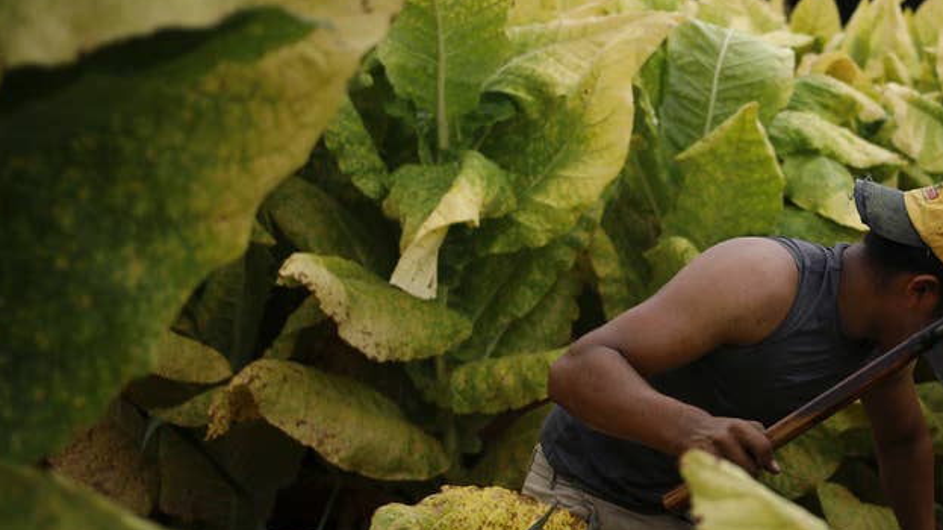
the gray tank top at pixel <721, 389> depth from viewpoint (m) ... 3.40
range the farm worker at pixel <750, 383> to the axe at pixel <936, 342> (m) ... 0.28
